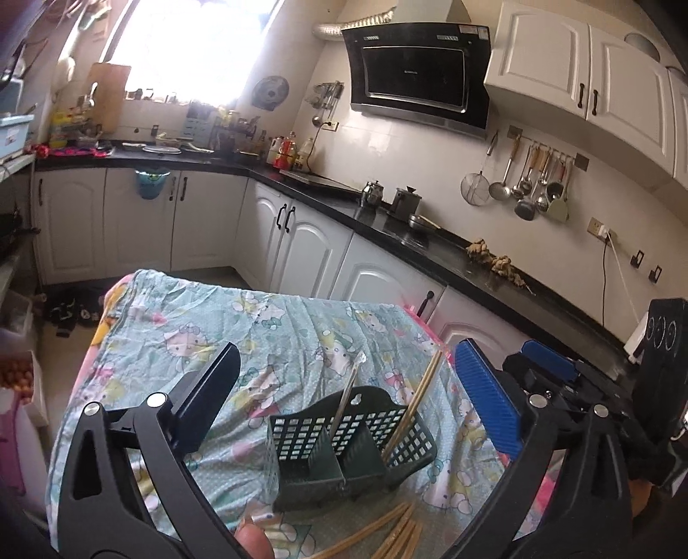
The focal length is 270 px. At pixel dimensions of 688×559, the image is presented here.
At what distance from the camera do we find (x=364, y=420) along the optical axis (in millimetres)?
266

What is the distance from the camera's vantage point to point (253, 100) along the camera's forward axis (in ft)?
5.150

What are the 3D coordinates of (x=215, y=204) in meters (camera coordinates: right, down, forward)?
(-0.712, -0.385, 1.313)

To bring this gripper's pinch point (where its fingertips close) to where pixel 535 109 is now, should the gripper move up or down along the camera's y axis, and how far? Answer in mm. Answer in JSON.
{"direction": "up", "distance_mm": 709}

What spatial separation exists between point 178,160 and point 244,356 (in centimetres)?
112.6

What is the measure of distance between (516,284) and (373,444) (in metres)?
0.971

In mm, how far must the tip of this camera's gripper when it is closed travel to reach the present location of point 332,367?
370

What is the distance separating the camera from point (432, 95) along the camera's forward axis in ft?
3.486

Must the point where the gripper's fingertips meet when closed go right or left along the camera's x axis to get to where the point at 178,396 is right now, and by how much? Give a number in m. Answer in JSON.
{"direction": "left", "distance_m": 0.054}

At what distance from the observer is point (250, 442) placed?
0.281 metres

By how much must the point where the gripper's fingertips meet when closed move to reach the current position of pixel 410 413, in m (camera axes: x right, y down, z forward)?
(0.080, 0.132, 0.147)

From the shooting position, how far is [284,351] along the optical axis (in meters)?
0.463

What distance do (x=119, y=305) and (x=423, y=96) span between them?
1.487 metres

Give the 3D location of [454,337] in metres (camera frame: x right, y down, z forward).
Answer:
(0.336, 0.193, 0.739)

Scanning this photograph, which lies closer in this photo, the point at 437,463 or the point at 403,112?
the point at 437,463

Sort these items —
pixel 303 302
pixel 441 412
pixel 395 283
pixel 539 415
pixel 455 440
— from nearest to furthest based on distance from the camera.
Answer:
1. pixel 539 415
2. pixel 455 440
3. pixel 441 412
4. pixel 303 302
5. pixel 395 283

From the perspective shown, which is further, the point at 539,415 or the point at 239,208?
the point at 239,208

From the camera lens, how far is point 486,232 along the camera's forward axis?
1129 millimetres

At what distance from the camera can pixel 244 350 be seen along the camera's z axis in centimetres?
43.0

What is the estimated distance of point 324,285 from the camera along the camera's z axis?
1078 mm

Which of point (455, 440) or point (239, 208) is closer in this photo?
point (455, 440)

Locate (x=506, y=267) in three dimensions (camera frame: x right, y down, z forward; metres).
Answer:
(0.665, -0.028, 0.939)

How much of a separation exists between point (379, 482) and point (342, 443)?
0.226 feet

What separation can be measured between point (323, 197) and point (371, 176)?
1.784 feet

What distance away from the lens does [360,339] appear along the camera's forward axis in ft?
1.901

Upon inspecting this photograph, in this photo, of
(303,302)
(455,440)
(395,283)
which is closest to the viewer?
(455,440)

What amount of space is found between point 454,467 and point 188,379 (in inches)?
17.21
